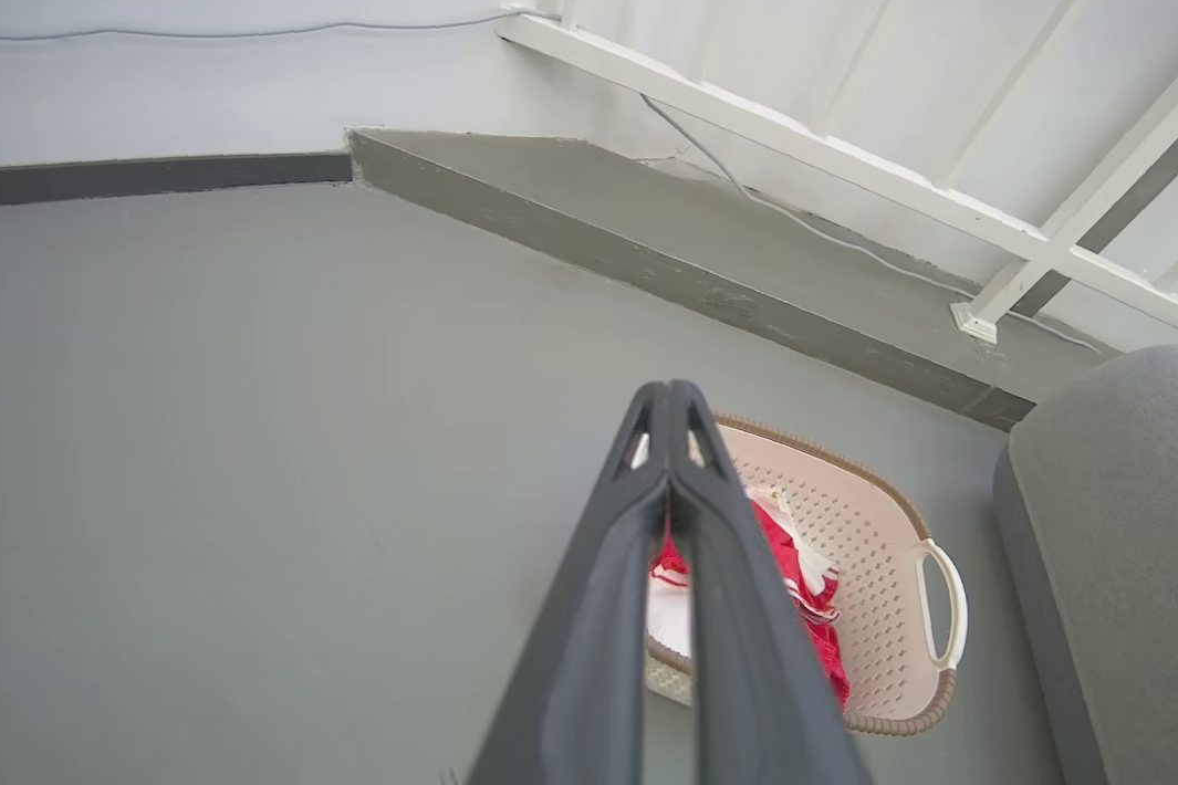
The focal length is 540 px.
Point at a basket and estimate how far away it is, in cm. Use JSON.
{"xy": [856, 521], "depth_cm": 53.8}
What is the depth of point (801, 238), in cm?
94.3
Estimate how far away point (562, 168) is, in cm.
85.1
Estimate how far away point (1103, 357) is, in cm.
101.6
